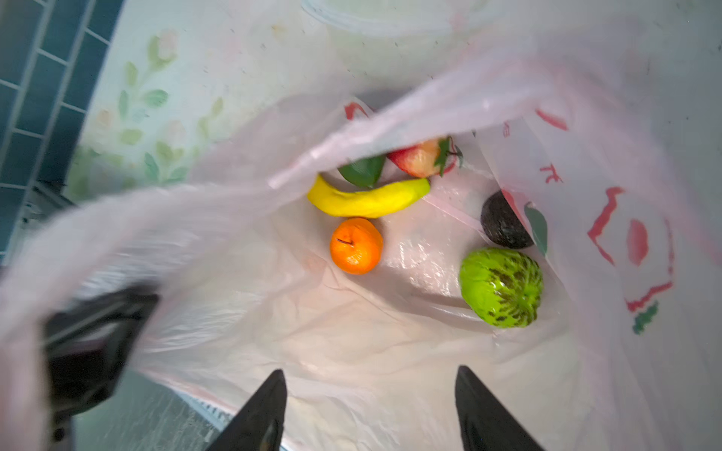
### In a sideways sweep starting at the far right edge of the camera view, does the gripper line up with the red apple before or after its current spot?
before

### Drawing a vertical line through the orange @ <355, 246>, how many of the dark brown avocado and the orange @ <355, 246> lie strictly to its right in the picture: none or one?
one

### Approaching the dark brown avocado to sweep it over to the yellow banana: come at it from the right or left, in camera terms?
right

